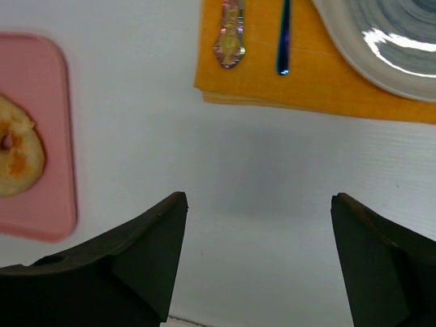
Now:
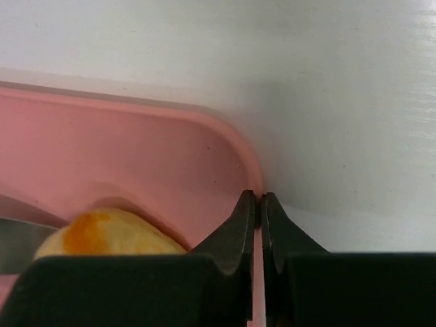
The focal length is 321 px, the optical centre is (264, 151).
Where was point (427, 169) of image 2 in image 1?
[156, 57]
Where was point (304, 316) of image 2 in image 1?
on the gripper
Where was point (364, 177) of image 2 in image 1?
[133, 64]
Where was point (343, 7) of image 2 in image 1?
out of view
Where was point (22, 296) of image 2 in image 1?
on the gripper
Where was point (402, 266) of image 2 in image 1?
on the gripper
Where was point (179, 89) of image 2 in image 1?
[52, 24]
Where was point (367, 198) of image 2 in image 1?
[135, 75]
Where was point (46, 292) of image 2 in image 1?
on the gripper
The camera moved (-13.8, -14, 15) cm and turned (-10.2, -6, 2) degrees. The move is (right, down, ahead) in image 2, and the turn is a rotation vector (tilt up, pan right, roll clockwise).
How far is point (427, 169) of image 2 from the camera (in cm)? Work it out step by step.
In image 1: (156, 57)
Lens distortion: small
Corrected for the turn = (156, 57) rotated by (10.2, 6, -2) degrees = (182, -2)
Shift in x = 182 - 427 = -245 px
Pixels from centre = 182 - 264 = -82 px
Depth = (focal length * move right - pixels from centre * move ahead) / shift = (321 * (-13.8) - (-82) * 15) / (-245) = (-4429.8 - (-1230)) / (-245) = -3199.8 / (-245) = 13.1 cm
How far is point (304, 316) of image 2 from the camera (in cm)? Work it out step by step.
In image 1: it moves with the camera, so can't triangulate
Depth by eye: about 3.1 cm
